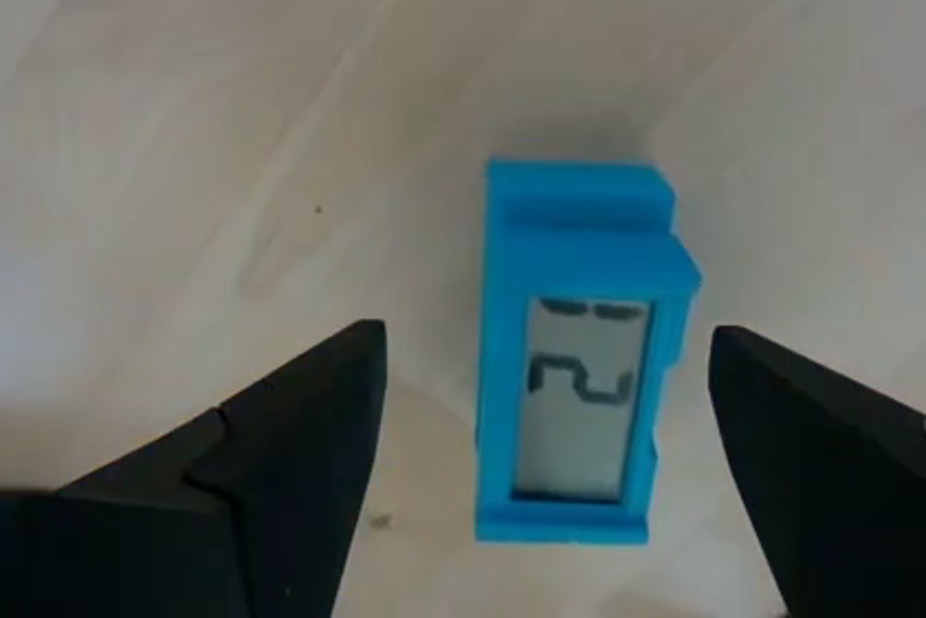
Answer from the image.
How far in front of the tool tip does the grey digital display at pixel x=577, y=355 sit along the approach axis, ignoring sideways offset? Measure in m.
0.015 meters
Quick one: in the hand's frame, is the grey digital display at pixel x=577, y=355 up or down from the tool line, and how far? Measure in m.
down 0.009 meters
distance left right from fingers to the grey digital display at pixel x=577, y=355? Measure in m.
right 0.007 meters
